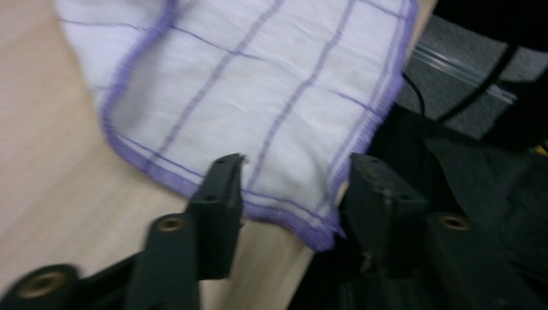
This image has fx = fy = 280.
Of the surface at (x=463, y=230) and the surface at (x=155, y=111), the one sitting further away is the surface at (x=155, y=111).
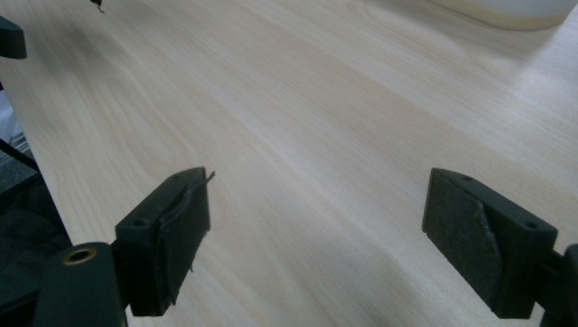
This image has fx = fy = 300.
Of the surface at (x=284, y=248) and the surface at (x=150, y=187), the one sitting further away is the surface at (x=150, y=187).
